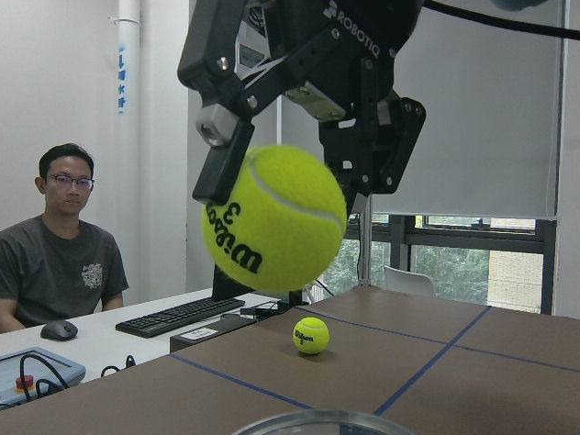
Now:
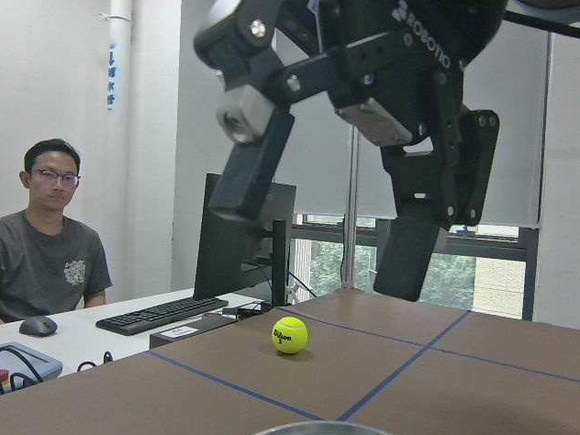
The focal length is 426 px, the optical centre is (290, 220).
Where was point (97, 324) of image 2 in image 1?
[117, 327]
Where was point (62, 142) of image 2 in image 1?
[76, 147]
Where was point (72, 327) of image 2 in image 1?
[92, 330]
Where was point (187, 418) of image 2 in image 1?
[214, 422]
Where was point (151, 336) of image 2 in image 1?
[172, 338]
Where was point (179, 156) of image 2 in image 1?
[191, 157]
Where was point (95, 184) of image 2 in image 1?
[109, 186]
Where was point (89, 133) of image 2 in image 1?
[101, 136]
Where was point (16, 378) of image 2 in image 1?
[41, 384]
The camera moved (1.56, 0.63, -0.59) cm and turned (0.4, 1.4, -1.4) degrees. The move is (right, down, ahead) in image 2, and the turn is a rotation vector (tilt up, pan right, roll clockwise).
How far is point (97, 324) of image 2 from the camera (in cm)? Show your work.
Same point in image 1: (117, 327)
Lens distortion: small
With the camera's turn undone = (117, 327) rotated by (-0.4, -1.4, 1.4) degrees = (102, 327)
Disparity in x = 102 - 97 = 5 px, too small to triangulate
Estimated depth ≈ 122.1 cm
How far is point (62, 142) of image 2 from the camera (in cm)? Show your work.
Same point in image 1: (76, 147)
Lens distortion: small
With the camera's turn undone = (76, 147) rotated by (-0.4, -1.4, 1.4) degrees = (65, 144)
Disparity in x = 65 - 62 = 3 px, too small to triangulate
Estimated depth ≈ 160.8 cm
